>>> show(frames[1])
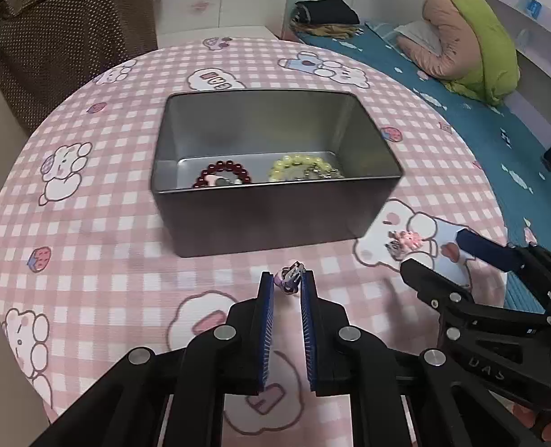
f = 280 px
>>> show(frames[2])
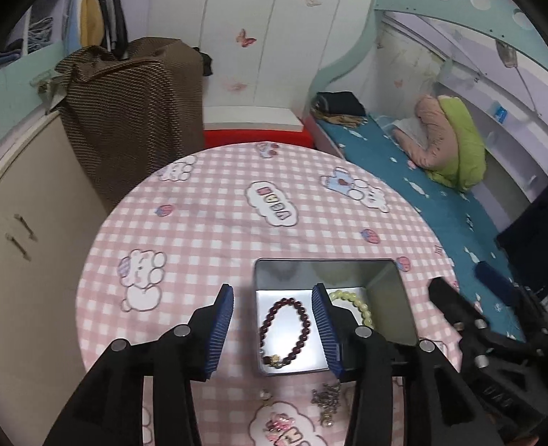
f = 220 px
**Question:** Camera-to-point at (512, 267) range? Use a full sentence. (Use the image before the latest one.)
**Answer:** Relative to the camera, the point at (512, 267) sits at a depth of 0.147 meters.

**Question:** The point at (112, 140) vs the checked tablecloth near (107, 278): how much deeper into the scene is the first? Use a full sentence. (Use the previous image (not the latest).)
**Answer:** The distance from the camera to the point at (112, 140) minus the distance to the checked tablecloth near (107, 278) comes out to 0.074 meters.

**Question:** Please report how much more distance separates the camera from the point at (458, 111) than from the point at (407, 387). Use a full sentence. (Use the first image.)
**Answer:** The point at (458, 111) is more remote from the camera than the point at (407, 387) by 0.907 meters.

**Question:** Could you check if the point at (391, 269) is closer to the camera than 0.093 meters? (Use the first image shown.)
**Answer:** no

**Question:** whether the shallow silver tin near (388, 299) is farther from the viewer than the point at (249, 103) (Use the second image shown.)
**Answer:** no

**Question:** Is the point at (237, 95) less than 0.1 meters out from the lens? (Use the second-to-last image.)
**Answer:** no

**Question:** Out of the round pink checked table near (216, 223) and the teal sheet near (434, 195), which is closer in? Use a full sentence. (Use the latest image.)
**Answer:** From the camera's viewpoint, the closer of the round pink checked table near (216, 223) and the teal sheet near (434, 195) is the round pink checked table.

